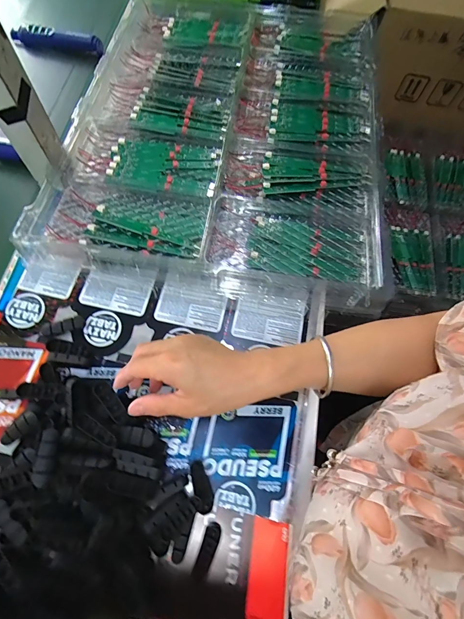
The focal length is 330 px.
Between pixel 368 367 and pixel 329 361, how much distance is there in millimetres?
37

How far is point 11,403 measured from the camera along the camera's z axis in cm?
34.9

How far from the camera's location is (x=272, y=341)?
38.7 centimetres

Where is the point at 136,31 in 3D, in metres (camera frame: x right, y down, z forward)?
(-0.167, -0.486, 0.564)

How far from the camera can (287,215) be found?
421mm

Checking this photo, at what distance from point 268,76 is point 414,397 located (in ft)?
1.776

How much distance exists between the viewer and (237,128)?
47.8 centimetres

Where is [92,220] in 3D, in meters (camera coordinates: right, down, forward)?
(-0.172, -0.109, 0.398)

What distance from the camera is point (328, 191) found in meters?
0.439

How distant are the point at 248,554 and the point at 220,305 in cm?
25.6

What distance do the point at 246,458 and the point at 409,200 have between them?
59.8 centimetres

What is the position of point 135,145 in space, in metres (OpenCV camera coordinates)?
(-0.135, -0.229, 0.451)

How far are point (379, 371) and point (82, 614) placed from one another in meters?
0.340

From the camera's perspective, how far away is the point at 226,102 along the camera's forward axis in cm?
50.6

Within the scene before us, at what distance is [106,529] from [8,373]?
0.655 ft

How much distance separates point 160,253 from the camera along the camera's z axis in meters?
0.388

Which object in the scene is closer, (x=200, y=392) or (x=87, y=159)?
(x=200, y=392)

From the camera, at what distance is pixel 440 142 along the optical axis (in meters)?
0.771

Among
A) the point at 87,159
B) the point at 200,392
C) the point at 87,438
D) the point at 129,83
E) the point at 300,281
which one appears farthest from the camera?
the point at 129,83

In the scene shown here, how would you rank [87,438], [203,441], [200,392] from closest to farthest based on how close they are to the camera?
[200,392]
[87,438]
[203,441]

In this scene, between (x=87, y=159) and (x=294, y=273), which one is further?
(x=87, y=159)

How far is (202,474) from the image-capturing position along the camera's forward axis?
13.05 inches

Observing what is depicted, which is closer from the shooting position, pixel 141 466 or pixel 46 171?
pixel 141 466
